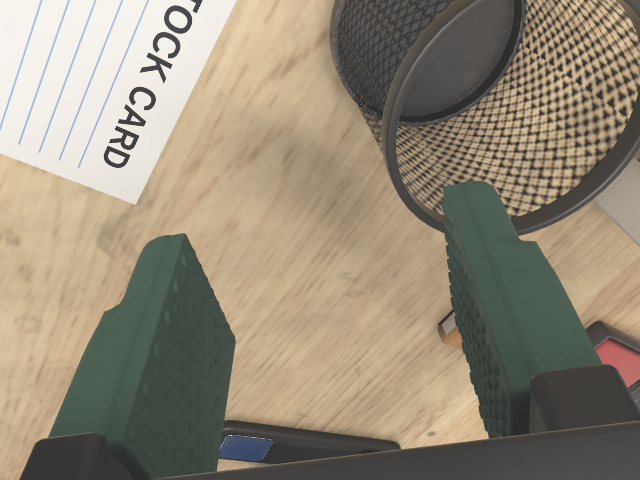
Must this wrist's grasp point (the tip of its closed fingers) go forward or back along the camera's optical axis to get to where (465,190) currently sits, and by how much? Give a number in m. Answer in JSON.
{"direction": "back", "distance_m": 0.020}

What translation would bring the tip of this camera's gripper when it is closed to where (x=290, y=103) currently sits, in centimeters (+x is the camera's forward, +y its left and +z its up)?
(11.4, 1.5, 6.9)

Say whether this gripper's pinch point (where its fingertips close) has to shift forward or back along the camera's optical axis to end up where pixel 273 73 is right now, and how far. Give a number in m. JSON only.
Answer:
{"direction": "forward", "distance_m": 0.105}

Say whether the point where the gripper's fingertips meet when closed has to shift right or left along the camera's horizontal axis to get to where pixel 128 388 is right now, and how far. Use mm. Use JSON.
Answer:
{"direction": "left", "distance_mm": 33}

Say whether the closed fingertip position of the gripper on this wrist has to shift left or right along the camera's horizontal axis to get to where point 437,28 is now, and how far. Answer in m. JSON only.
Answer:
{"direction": "right", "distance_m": 0.028}

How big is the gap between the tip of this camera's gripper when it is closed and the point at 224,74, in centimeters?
13.5

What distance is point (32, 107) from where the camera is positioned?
0.228 meters

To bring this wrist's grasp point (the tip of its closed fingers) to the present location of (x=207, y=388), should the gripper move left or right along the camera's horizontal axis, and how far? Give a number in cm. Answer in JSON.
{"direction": "left", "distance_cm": 2.6}

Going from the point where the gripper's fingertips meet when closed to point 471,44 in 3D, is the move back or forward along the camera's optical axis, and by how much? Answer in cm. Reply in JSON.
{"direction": "forward", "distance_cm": 10.7}

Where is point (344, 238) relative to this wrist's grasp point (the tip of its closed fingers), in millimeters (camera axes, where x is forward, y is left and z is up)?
(164, -11, 8)

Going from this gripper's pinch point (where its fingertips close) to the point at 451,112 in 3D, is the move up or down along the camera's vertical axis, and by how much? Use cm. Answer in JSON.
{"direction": "up", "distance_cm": 6.6}

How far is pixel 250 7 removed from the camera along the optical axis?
21.9 centimetres

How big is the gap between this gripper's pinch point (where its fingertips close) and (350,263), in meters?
0.176

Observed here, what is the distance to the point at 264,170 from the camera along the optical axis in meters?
0.263

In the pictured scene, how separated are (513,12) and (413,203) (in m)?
0.121

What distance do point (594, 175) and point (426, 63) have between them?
0.311 ft

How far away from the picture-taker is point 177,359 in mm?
106

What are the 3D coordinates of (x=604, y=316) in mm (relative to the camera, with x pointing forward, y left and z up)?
(369, -192, -52)

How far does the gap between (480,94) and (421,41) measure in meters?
0.117

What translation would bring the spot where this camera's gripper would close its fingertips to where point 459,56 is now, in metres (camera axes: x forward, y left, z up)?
(0.110, -0.060, 0.088)
